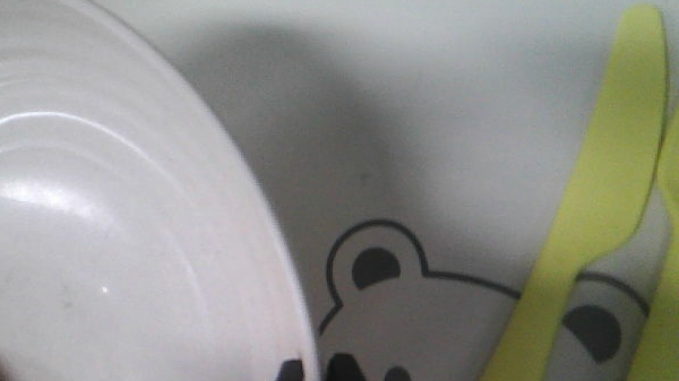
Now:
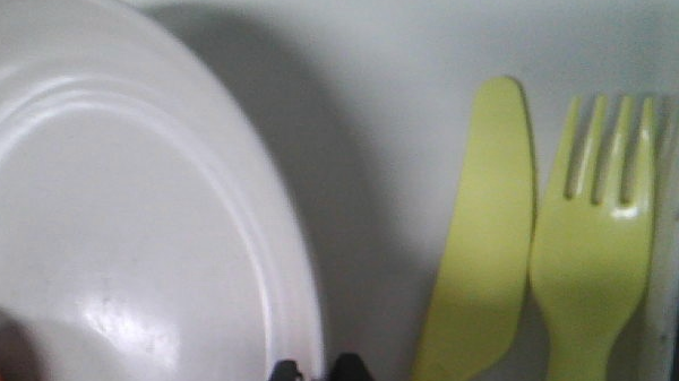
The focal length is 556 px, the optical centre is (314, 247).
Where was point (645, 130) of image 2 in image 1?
out of view
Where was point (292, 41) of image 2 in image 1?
out of view
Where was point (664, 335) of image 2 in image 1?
out of view
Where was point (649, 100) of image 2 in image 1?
out of view
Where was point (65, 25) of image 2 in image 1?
out of view
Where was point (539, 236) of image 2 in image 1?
[667, 143]
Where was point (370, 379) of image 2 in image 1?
on the gripper
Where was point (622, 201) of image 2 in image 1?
out of view
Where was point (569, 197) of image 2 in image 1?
out of view
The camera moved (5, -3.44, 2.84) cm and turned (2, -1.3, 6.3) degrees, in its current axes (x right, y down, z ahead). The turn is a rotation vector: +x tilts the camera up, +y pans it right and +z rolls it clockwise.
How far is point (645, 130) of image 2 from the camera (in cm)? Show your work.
Match in image 1: out of view, so can't triangulate
Estimated depth ≈ 13.1 cm
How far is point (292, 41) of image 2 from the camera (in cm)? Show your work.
Match in image 1: out of view, so can't triangulate
Estimated depth ≈ 17.4 cm
